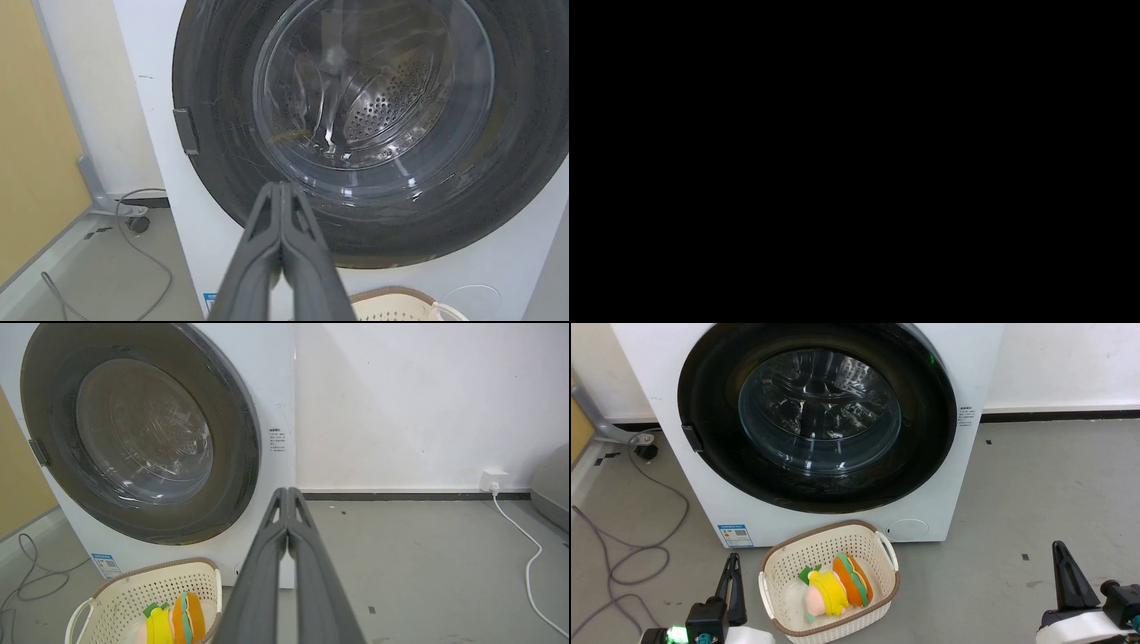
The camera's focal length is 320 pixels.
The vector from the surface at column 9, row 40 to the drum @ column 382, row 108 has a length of 96.6 cm.
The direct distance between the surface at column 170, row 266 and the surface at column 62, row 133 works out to 53.0 cm.
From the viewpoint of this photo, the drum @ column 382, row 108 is 47.0 cm away.
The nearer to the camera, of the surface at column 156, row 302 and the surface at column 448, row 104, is the surface at column 448, row 104.
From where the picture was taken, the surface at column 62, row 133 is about 98.0 cm away.
